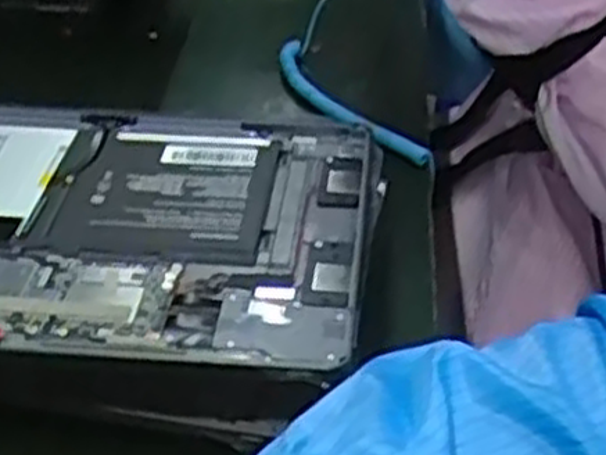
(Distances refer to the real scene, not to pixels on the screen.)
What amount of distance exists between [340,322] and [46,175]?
0.547 feet

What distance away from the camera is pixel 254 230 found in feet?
1.400

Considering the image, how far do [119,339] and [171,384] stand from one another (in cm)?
2.5

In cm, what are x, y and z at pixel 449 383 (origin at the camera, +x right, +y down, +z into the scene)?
(4.8, 5.1, 33.4)

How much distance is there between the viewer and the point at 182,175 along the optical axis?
1.513ft

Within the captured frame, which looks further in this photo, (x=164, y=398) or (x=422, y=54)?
(x=422, y=54)

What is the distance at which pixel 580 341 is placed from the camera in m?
0.365

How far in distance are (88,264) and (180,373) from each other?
0.072 m

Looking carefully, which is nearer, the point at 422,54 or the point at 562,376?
the point at 562,376

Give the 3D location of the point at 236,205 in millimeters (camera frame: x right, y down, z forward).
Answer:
(-29, -9, 441)

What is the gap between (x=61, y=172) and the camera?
0.466 m

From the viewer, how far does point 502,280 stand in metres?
0.731

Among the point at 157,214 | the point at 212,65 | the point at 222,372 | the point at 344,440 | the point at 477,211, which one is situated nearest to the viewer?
the point at 344,440

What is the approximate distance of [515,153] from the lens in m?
0.717

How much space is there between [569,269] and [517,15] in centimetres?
23.0

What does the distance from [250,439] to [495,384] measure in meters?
0.096

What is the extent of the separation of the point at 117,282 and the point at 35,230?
5.0 cm

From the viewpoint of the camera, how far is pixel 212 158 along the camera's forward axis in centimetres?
47.4

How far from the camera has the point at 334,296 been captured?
39.0cm

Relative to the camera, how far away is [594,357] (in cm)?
35.6

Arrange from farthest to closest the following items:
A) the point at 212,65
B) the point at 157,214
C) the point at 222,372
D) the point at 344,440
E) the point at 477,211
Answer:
the point at 477,211 > the point at 212,65 > the point at 157,214 > the point at 222,372 > the point at 344,440

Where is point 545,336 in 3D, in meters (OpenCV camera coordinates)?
(0.088, 0.039, 0.369)

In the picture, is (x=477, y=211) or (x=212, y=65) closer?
(x=212, y=65)
